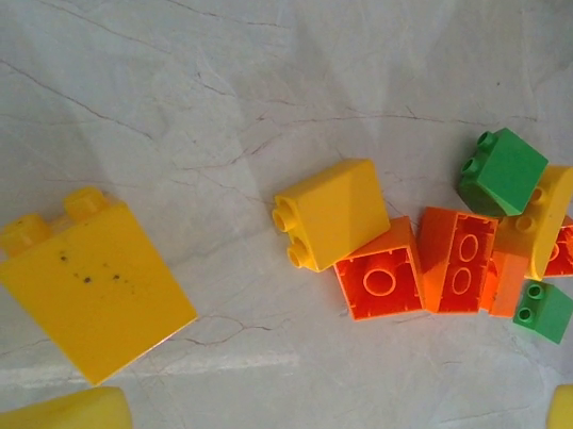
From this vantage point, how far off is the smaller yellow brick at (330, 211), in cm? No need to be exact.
From the viewpoint of this photo, the smaller yellow brick at (330, 211) is 16 cm away.
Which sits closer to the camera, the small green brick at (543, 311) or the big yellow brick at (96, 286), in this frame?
Checking the small green brick at (543, 311) against the big yellow brick at (96, 286), the one with less depth is the big yellow brick.
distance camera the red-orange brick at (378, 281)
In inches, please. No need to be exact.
From the lens, the red-orange brick at (378, 281) is about 7 in away.
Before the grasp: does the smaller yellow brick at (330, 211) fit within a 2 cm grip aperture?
No
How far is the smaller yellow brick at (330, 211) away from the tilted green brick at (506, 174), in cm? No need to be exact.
Between the smaller yellow brick at (330, 211) and the tilted green brick at (506, 174), the distance is 9 cm.
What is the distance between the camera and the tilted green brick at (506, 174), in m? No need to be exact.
In this image, the depth of the tilted green brick at (506, 174) is roughly 0.20 m.
